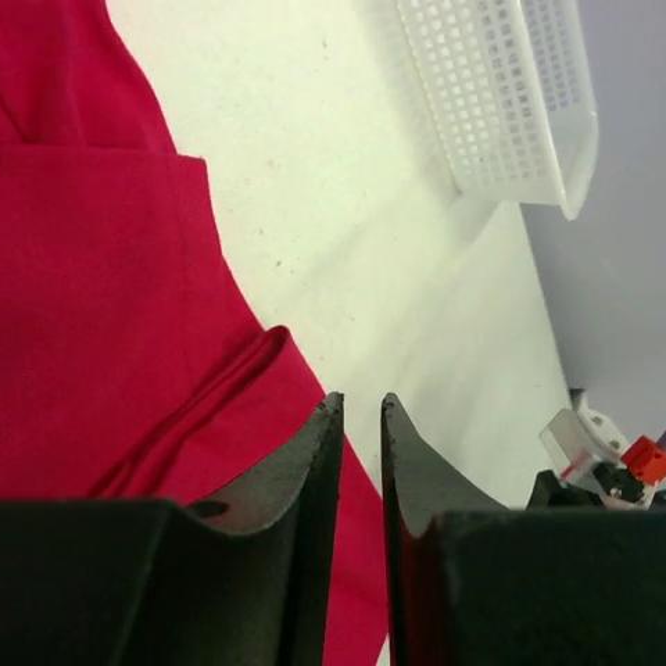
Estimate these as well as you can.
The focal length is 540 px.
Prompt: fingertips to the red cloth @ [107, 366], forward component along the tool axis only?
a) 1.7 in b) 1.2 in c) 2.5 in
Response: a

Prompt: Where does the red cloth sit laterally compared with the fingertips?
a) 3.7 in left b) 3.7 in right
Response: a

